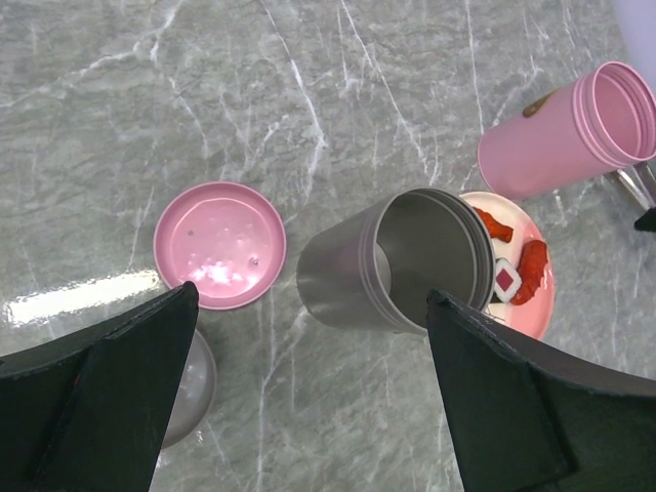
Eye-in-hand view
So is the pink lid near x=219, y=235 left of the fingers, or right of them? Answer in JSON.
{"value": "left"}
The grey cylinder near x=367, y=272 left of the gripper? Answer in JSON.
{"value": false}
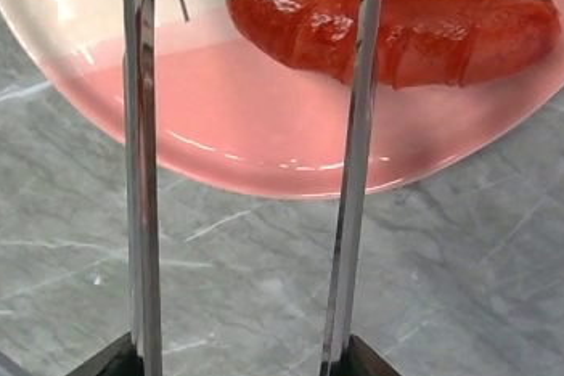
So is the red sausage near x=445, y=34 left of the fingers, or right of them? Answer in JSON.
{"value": "right"}
